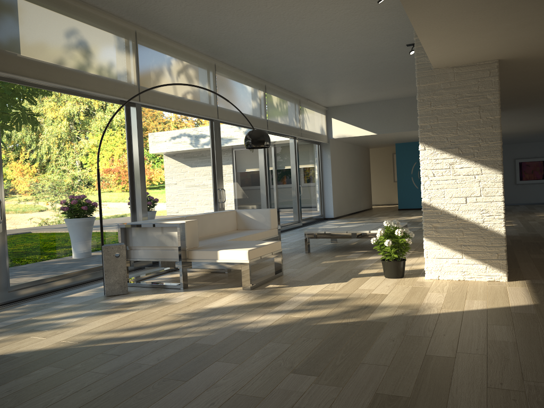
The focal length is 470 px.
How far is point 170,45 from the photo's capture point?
255 inches

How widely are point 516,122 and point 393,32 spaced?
3.90m

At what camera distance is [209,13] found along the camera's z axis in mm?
5606

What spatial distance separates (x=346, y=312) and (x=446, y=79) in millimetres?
2342

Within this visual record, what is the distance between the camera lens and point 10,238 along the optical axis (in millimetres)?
4388

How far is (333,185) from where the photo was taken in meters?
12.9

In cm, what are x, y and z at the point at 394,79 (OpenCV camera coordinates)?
(254, -245, 972)

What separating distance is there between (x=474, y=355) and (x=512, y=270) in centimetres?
256

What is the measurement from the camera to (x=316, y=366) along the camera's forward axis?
243 cm

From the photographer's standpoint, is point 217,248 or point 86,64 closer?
point 217,248

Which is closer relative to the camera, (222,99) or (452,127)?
(452,127)

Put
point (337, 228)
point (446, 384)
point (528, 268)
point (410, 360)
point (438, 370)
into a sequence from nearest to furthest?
point (446, 384) → point (438, 370) → point (410, 360) → point (528, 268) → point (337, 228)

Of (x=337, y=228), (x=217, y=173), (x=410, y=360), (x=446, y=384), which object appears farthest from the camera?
(x=217, y=173)

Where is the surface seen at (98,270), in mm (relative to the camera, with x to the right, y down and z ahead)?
(-1969, 817, 5332)

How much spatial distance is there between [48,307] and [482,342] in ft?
11.3

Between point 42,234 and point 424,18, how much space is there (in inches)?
156

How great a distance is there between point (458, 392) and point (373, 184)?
17.9m

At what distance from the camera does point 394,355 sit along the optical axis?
8.31ft

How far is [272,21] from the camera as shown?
599cm

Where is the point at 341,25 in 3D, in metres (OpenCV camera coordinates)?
(0.93, -2.29, 6.26)

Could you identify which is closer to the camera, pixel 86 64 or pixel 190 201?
pixel 86 64

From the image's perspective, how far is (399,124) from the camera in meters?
12.0

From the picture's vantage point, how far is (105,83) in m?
5.35
